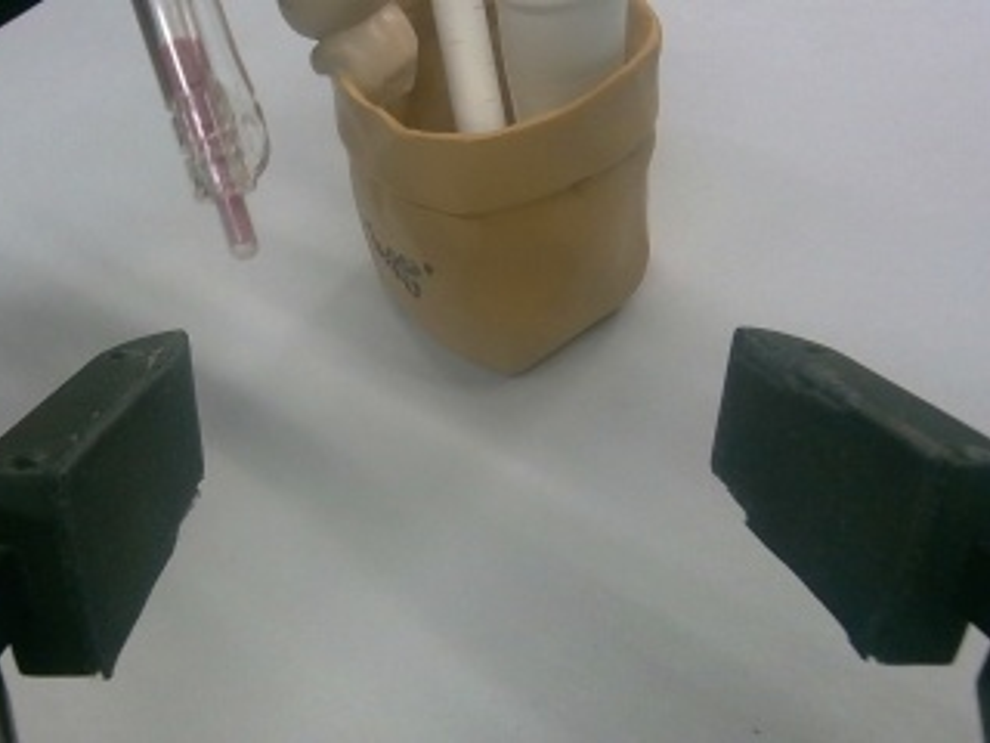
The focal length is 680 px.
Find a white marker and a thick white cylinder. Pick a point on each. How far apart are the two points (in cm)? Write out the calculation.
White marker: pixel (487, 109), depth ≈ 16.2 cm
Thick white cylinder: pixel (564, 35), depth ≈ 12.0 cm
Difference across the image ≈ 1.0 cm
Depth difference = 16.2 - 12.0 = 4.2 cm
Straight-line distance = √(difference across the image² + depth difference²) = √(1.0² + 4.2²) = 4.3 cm
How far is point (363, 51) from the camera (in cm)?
14.7
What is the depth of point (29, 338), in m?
0.238
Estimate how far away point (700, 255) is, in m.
0.198
